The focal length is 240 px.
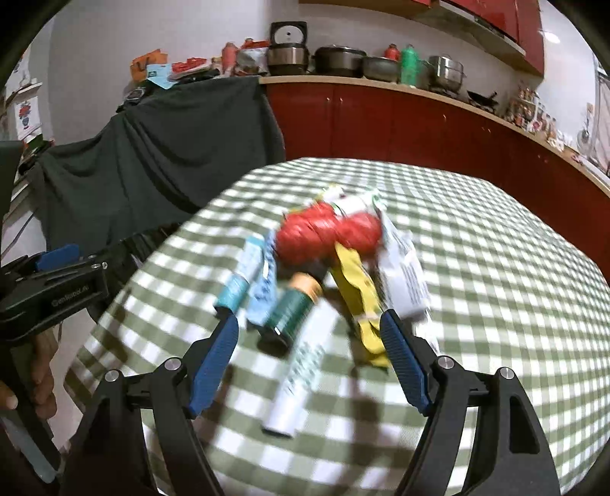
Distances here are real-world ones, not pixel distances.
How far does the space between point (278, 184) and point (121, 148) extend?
141.9 cm

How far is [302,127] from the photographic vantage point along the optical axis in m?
1.139

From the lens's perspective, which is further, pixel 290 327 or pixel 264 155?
pixel 264 155

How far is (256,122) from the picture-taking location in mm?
1087

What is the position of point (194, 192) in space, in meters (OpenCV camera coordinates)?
(-0.688, -0.390, 1.256)

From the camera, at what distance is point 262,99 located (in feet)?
3.308

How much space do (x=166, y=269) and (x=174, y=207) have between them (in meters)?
1.353

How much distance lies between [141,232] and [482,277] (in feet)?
1.731

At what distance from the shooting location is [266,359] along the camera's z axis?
14.2 cm

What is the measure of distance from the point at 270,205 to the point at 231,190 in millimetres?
82

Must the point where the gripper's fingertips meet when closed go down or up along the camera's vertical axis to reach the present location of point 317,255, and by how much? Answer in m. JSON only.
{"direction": "up", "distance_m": 0.037}

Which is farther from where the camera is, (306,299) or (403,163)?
(403,163)

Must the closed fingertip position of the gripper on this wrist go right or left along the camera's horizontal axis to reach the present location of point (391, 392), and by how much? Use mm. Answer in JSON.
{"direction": "right", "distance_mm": 51}

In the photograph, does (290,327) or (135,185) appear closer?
(290,327)

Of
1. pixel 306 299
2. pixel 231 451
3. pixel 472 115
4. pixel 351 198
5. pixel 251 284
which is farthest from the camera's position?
pixel 472 115

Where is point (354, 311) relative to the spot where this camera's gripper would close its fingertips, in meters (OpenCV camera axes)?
(0.031, 0.002, 0.031)

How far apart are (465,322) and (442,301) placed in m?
0.029

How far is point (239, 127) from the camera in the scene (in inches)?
42.95

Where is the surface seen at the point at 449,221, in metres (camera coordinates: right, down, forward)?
(0.184, -0.046, 0.264)

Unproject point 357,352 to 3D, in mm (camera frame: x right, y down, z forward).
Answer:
(33, 64, 146)

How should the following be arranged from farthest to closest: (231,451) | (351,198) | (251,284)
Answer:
(351,198), (251,284), (231,451)

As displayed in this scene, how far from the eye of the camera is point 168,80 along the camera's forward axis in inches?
38.09

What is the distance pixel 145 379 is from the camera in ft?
0.203

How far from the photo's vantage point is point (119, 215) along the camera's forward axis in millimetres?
1060

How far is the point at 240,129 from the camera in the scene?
3.597ft

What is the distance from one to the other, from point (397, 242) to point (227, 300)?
5.39 inches

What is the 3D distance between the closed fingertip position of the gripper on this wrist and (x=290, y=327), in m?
0.018
